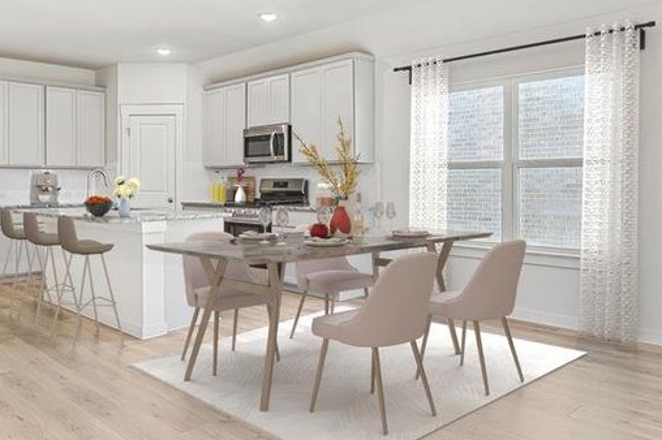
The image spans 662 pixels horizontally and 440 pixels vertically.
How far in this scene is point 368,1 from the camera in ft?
16.8

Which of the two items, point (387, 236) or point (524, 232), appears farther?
point (524, 232)

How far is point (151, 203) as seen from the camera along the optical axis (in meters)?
7.21

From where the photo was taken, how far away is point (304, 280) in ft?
14.1

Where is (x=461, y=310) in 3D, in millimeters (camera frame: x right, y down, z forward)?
(675, 470, 3276)

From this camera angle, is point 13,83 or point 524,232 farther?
point 13,83

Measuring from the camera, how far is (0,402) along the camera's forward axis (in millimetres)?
2995

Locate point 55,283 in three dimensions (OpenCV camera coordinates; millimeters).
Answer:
(-2570, 587, 5369)

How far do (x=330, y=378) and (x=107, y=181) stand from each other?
5.07m

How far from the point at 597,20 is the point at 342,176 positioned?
8.20 ft

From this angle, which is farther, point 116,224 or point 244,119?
point 244,119

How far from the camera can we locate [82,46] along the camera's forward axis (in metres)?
6.32

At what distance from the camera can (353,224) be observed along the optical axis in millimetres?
3746

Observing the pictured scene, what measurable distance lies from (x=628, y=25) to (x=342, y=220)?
2453 millimetres

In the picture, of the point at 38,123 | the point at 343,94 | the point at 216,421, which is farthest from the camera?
the point at 38,123

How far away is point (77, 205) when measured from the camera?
723 centimetres

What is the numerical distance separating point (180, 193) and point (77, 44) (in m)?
2.10

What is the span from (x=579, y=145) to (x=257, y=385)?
3007 mm

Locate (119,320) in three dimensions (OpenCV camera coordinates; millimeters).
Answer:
(-1652, 781, 4550)

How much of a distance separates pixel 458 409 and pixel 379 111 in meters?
3.27

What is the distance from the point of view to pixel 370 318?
2.77 metres

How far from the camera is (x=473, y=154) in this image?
524 cm

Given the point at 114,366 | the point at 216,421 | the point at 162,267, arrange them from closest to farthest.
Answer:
the point at 216,421, the point at 114,366, the point at 162,267
